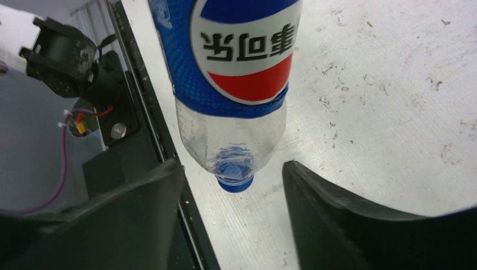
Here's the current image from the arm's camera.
Am I, at my fingertips, closer than 22 centimetres to the bottle at (227,39)? yep
